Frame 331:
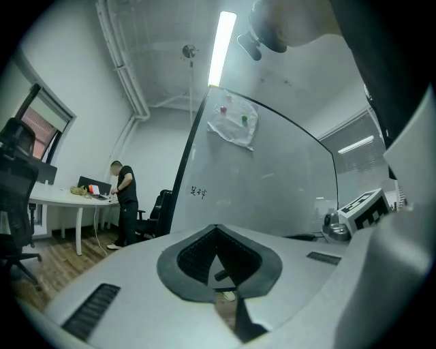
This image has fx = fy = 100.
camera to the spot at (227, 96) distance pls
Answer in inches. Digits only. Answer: 18
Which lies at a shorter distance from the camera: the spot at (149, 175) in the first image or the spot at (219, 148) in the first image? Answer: spot at (219, 148) in the first image
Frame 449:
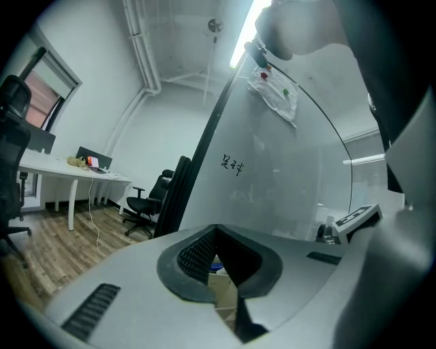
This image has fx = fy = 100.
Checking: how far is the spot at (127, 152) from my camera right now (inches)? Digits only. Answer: 69
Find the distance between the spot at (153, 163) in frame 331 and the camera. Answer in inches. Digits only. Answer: 81
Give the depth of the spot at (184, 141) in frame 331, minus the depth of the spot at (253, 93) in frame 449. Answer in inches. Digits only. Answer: 80
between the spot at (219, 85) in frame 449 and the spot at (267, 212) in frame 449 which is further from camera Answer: spot at (219, 85) in frame 449
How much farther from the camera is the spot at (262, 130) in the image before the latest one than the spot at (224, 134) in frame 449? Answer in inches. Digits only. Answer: 9
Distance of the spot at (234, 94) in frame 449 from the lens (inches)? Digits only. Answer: 9
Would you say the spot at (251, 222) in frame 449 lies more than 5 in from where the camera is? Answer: yes
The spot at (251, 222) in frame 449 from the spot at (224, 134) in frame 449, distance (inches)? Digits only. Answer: 8
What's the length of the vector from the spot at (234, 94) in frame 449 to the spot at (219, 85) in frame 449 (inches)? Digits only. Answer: 98
